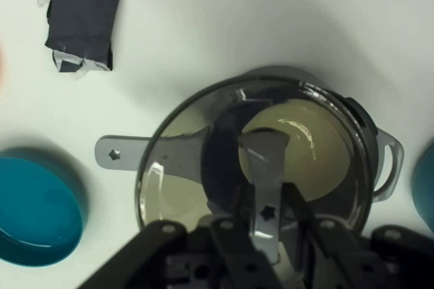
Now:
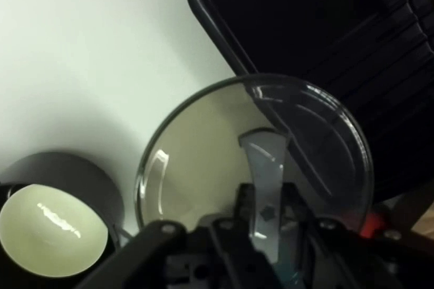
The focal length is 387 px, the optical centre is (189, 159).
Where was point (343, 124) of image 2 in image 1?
moved
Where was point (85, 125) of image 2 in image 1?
[302, 51]
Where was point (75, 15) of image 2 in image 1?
out of view
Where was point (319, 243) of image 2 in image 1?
on the gripper
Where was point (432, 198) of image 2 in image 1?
out of view
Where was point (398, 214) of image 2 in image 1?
out of view
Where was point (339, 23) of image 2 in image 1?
out of view
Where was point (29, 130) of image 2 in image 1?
[243, 61]
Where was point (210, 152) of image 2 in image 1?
out of view
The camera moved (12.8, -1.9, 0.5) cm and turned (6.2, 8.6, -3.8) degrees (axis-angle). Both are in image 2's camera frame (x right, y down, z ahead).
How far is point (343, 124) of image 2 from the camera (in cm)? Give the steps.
Match in image 1: it moved, so can't triangulate
Depth ≈ 18.2 cm
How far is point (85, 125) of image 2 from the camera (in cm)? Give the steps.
Match in image 1: (302, 51)
Lens distortion: small
Without the rotation = (302, 51) rotated by (-6.2, -8.6, 3.8) degrees = (244, 103)
Parallax in x = 244 - 85 = 159 px
Pixels from centre = 244 - 189 = 55 px
Depth = (focal length × move right - pixels from centre × move ahead) / parallax = (387 × 12.8 - 55 × 0.5) / 159 = (4953.6 - 27.5) / 159 = 4926.1 / 159 = 31.0 cm
